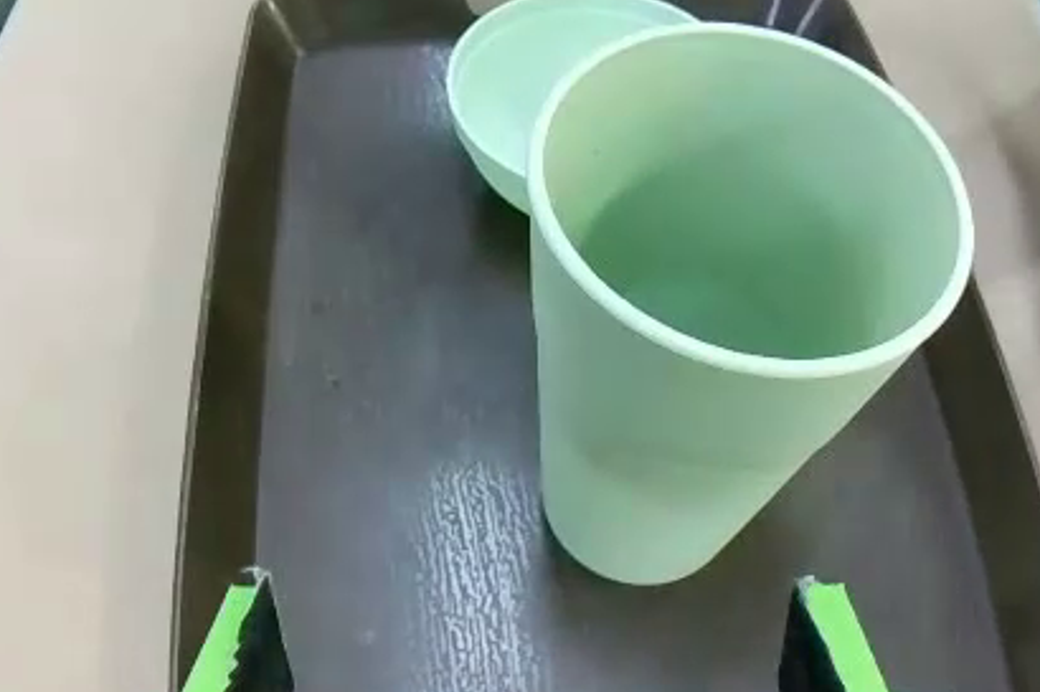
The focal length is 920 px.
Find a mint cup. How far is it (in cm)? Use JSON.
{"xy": [754, 216], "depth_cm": 22.7}
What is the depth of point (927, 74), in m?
0.42
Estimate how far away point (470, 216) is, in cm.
36.2
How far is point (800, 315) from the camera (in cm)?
23.5
